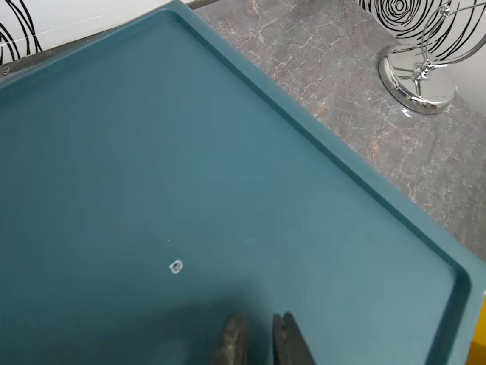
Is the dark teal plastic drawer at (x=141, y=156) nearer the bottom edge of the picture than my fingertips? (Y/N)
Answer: N
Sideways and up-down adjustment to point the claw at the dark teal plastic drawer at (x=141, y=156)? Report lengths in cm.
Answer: left by 5.0 centimeters; up by 3.6 centimeters
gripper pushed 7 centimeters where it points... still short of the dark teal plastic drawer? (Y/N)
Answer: N
